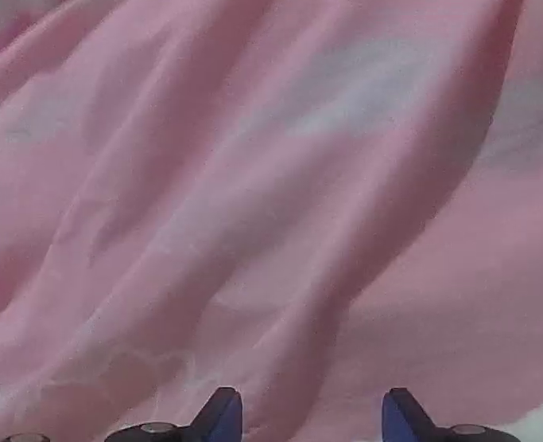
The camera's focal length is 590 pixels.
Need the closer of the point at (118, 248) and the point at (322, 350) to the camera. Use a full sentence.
When the point at (118, 248) and the point at (322, 350) are compared by distance to the camera, the closer is the point at (322, 350).
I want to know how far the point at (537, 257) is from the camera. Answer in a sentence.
The camera's distance to the point at (537, 257) comes out to 158 millimetres.
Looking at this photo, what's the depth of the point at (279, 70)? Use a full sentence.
Measured from the camera, the point at (279, 70) is 205 millimetres away.
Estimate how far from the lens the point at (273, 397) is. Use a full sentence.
From the lens, the point at (273, 397) is about 175 millimetres away.
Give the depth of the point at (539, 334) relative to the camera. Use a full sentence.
In camera coordinates, the point at (539, 334) has a depth of 153 millimetres.
